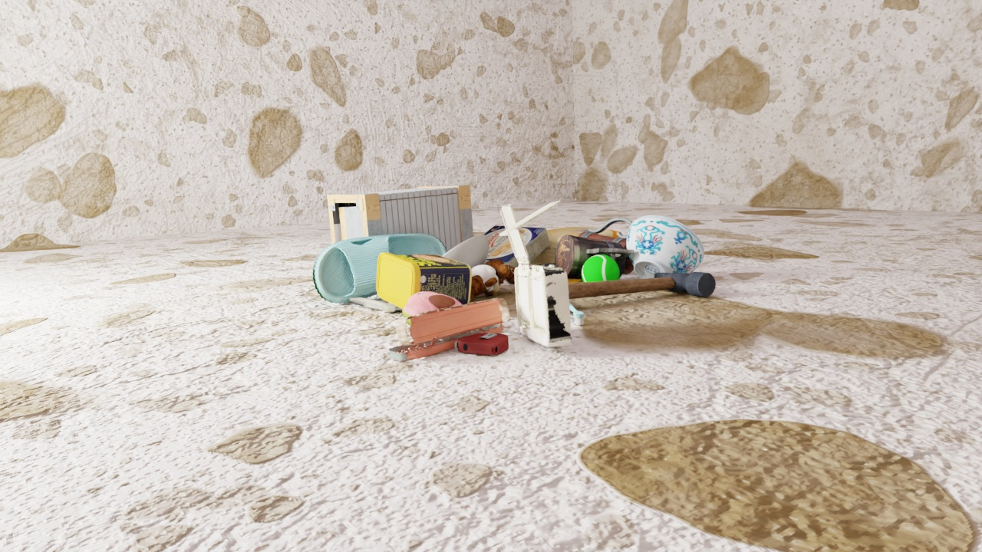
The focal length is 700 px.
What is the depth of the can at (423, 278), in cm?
112.6
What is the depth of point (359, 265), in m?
1.22
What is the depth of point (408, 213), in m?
1.34
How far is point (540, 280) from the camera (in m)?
0.85
